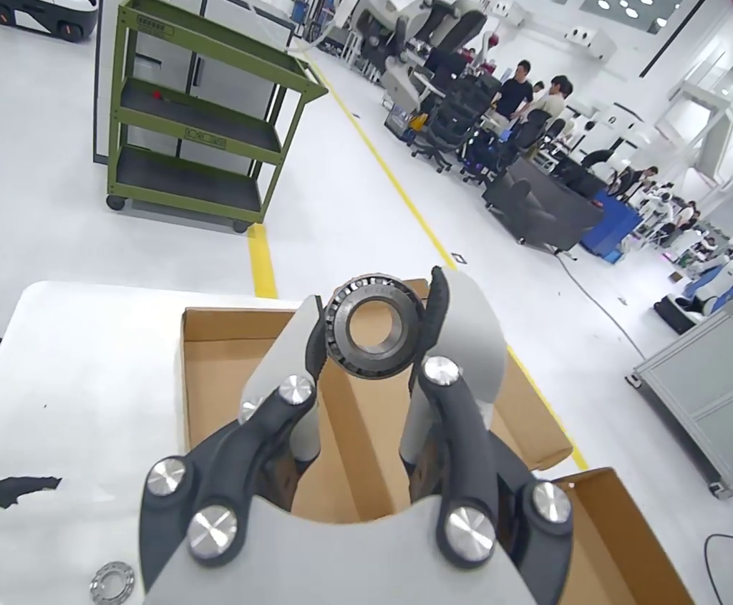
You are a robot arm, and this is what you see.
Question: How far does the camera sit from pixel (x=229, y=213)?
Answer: approx. 1.493 metres

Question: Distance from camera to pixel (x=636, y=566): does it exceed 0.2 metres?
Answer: yep

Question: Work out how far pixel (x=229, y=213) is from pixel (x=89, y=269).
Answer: approx. 0.578 metres

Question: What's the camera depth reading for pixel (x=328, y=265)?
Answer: approx. 1.704 metres

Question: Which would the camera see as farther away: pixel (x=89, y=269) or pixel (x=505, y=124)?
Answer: pixel (x=505, y=124)

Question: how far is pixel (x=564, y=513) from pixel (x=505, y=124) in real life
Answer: approx. 4.214 metres

